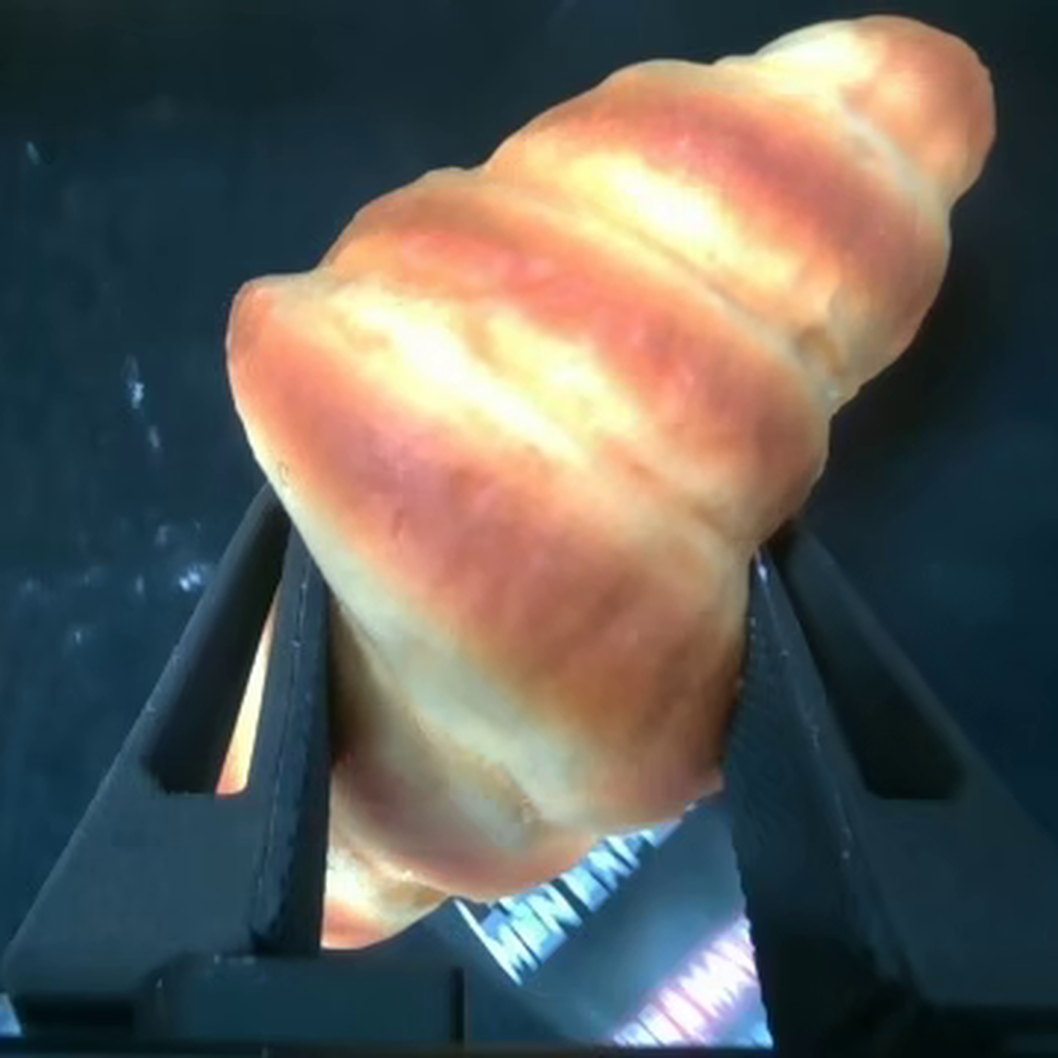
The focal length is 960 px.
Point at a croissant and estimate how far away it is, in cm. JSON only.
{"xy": [577, 339], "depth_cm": 9.1}
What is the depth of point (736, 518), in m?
0.095
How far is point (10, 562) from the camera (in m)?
0.186
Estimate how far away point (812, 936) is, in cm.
7.9
